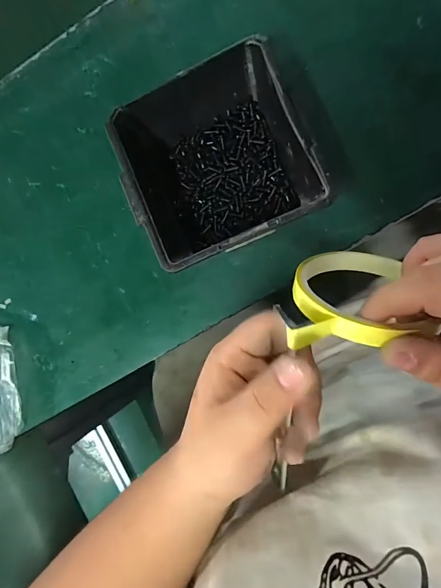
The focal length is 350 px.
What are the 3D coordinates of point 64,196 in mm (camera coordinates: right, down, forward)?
(-137, -86, 308)

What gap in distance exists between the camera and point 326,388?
11.67 inches

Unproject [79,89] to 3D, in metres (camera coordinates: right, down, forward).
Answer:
(-0.122, -0.177, 0.304)

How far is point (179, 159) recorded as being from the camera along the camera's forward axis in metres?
0.276

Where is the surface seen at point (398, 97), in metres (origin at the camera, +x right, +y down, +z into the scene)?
(0.136, -0.150, 0.267)

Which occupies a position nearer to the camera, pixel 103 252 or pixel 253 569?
pixel 253 569

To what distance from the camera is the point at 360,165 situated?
27.2cm

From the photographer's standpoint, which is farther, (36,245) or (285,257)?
(36,245)

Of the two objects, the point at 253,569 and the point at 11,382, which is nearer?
the point at 253,569

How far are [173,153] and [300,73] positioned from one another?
0.117 metres

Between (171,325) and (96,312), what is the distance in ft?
0.218

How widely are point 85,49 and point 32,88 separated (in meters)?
0.058

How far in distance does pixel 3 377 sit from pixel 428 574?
0.323 m

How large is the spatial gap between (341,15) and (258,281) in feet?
0.699

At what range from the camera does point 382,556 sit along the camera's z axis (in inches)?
7.45

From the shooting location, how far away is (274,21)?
10.75 inches

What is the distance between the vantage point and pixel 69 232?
30.7 cm

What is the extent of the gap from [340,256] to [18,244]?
0.276m

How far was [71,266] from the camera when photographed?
1.006ft

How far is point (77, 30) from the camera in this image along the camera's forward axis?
30.4 cm

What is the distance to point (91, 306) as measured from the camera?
30.0 cm
